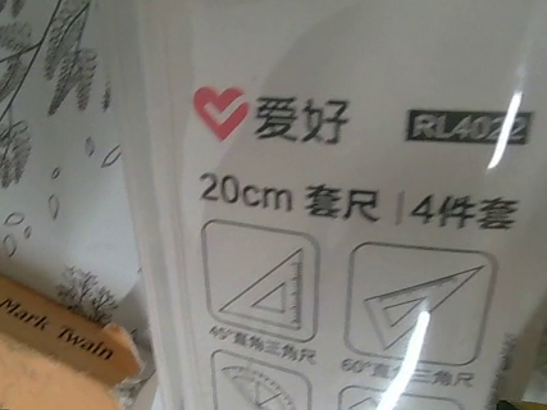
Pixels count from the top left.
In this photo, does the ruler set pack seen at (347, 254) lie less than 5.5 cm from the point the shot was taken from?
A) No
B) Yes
A)
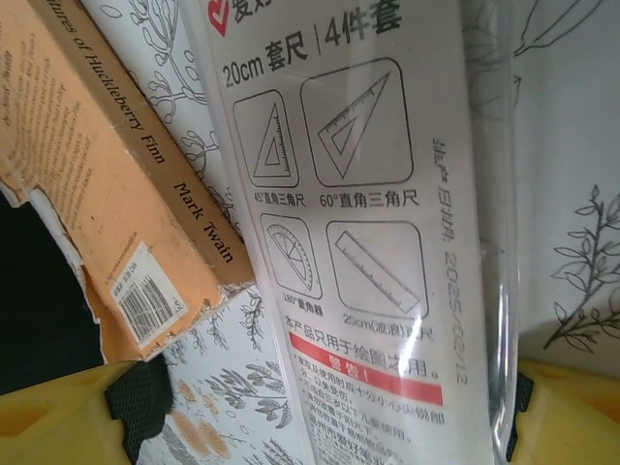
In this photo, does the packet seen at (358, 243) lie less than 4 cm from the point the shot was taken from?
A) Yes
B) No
B)
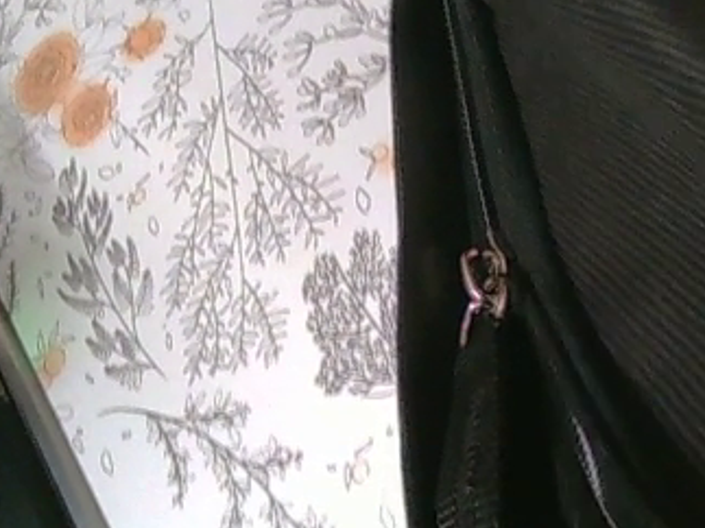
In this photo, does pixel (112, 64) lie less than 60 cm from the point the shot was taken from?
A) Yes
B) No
A)
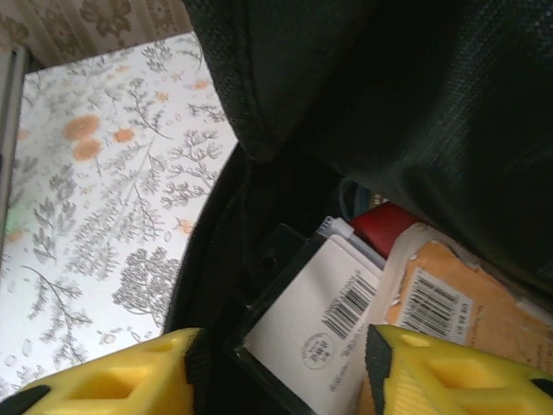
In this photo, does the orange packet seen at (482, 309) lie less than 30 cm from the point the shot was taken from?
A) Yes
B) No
A)
